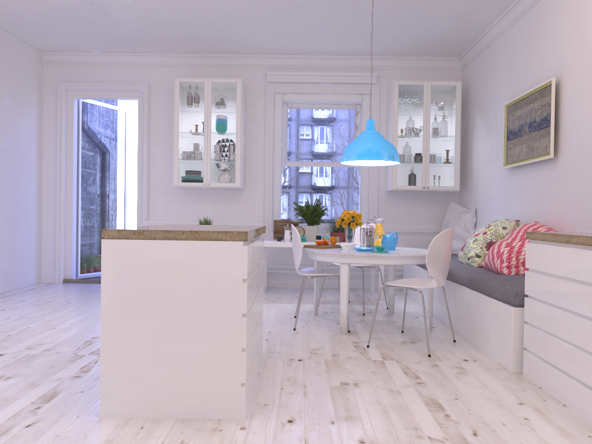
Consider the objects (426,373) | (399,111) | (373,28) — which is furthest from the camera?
(399,111)

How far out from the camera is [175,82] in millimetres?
6140

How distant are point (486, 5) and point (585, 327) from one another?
359cm

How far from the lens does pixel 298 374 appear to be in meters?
2.95

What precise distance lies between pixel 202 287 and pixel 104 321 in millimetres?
462

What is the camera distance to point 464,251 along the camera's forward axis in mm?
4747

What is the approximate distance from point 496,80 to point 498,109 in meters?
0.32

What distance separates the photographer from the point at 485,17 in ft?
16.9

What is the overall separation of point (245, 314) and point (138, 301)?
0.48 metres

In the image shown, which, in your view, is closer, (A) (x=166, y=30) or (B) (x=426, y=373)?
(B) (x=426, y=373)

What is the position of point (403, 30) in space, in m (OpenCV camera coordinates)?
(1.16, -2.07, 5.54)

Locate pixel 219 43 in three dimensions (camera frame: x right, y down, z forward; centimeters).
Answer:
(-91, -211, 606)

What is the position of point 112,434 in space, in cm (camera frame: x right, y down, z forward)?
(-76, 88, 212)

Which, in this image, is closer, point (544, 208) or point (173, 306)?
point (173, 306)

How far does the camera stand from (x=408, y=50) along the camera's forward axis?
6189 mm

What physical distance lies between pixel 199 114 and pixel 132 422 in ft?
14.7

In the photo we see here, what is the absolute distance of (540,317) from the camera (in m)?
2.80

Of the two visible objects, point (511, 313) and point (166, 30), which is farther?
point (166, 30)

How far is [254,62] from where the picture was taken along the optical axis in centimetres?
651

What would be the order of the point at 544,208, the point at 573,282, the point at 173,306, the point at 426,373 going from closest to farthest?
the point at 173,306
the point at 573,282
the point at 426,373
the point at 544,208

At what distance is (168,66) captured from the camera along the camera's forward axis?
6.53 meters

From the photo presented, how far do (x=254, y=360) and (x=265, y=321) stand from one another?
169 cm

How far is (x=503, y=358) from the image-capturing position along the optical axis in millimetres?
3178
